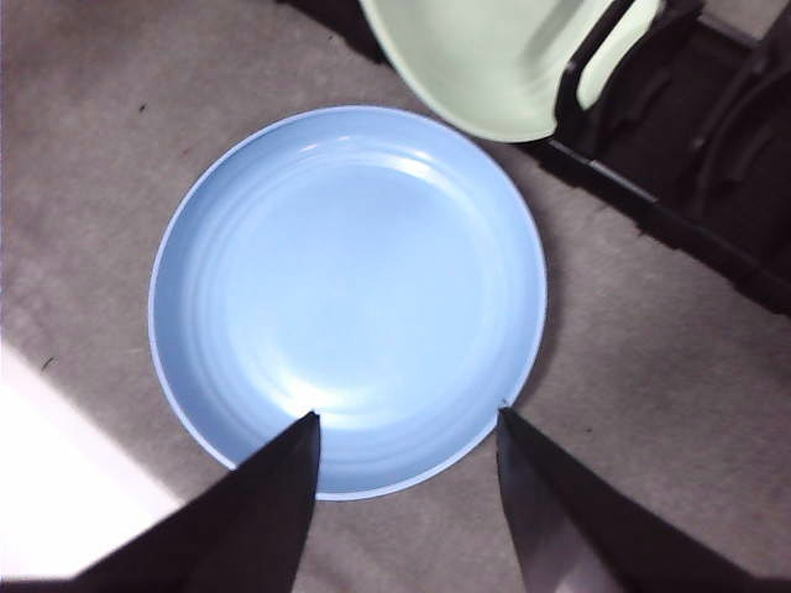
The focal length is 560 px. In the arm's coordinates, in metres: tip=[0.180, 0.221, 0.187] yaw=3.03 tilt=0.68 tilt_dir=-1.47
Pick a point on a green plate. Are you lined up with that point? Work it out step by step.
Green plate: pixel (494, 62)
Spot straight below the gripper: (454, 446)
Error right in the image ≈ 0.024 m
Error up in the image ≈ 0.187 m
Image right, in the arm's axes = (cos(yaw), sin(yaw)) = (cos(3.03), sin(3.03)) = (-0.994, 0.111)
Image up, in the arm's axes = (-sin(yaw), cos(yaw)) = (-0.111, -0.994)
Move = error right × image right + error up × image up = 0.024 × (-0.994, 0.111) + 0.187 × (-0.111, -0.994) = (-0.045, -0.183) m
Target = tip + move = (0.180, 0.221) + (-0.045, -0.183) = (0.135, 0.038) m
Distance to move = √((-0.045)² + (-0.183)²) = 0.188 m
Lined up (within 0.02 m)? 0.188 ≥ 0.02, so no
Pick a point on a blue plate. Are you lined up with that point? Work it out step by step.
Blue plate: pixel (346, 297)
Spot straight below the gripper: (454, 446)
Error right in the image ≈ -0.058 m
Error up in the image ≈ 0.078 m
Image right, in the arm's axes = (cos(yaw), sin(yaw)) = (cos(3.03), sin(3.03)) = (-0.994, 0.111)
Image up, in the arm's axes = (-sin(yaw), cos(yaw)) = (-0.111, -0.994)
Move = error right × image right + error up × image up = -0.058 × (-0.994, 0.111) + 0.078 × (-0.111, -0.994) = (0.049, -0.084) m
Target = tip + move = (0.180, 0.221) + (0.049, -0.084) = (0.229, 0.137) m
Distance to move = √(0.049² + (-0.084)²) = 0.097 m
Lined up (within 0.02 m)? 0.097 ≥ 0.02, so no
